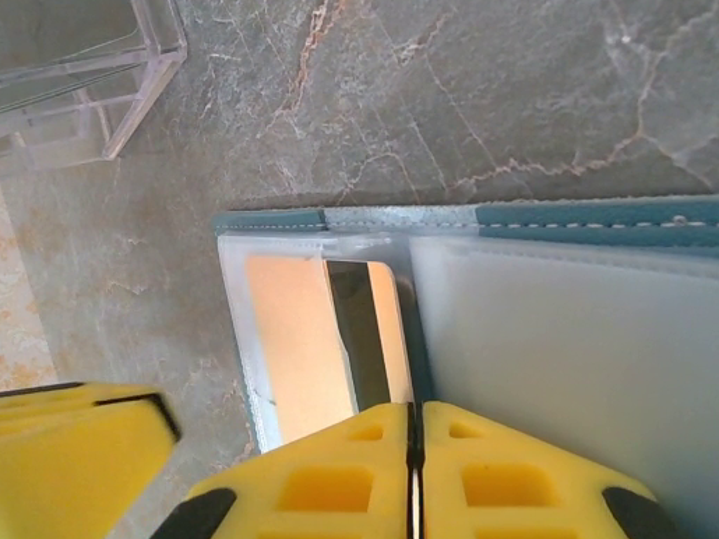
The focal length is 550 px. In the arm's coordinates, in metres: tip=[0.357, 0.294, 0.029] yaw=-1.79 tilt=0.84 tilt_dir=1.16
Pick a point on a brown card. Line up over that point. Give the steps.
Brown card: at (300, 340)
Spot straight below the gripper: (448, 410)
Error right in the picture ≈ -0.045 m
Error up in the picture ≈ -0.003 m
Picture right, in the arm's axes = (cos(yaw), sin(yaw)) = (cos(-1.79), sin(-1.79)) = (-0.217, -0.976)
Picture up, in the arm's axes = (-sin(yaw), cos(yaw)) = (0.976, -0.217)
Move = error right · picture right + error up · picture up = -0.045 · (-0.217, -0.976) + (-0.003) · (0.976, -0.217) = (0.007, 0.045) m
Goal = tip + move = (0.357, 0.294) + (0.007, 0.045) = (0.364, 0.339) m
Length of the move = √(0.007² + 0.045²) = 0.046 m
Lined up before moving (within 0.02 m)? 0.046 ≥ 0.02, so no
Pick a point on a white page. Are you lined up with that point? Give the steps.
White page: at (635, 367)
Spot straight below the gripper: (448, 410)
Error right in the picture ≈ 0.032 m
Error up in the picture ≈ 0.023 m
Picture right, in the arm's axes = (cos(yaw), sin(yaw)) = (cos(-1.79), sin(-1.79)) = (-0.217, -0.976)
Picture up, in the arm's axes = (-sin(yaw), cos(yaw)) = (0.976, -0.217)
Move = error right · picture right + error up · picture up = 0.032 · (-0.217, -0.976) + 0.023 · (0.976, -0.217) = (0.016, -0.036) m
Goal = tip + move = (0.357, 0.294) + (0.016, -0.036) = (0.373, 0.258) m
Length of the move = √(0.016² + (-0.036)²) = 0.039 m
Lined up (within 0.02 m)? 0.039 ≥ 0.02, so no
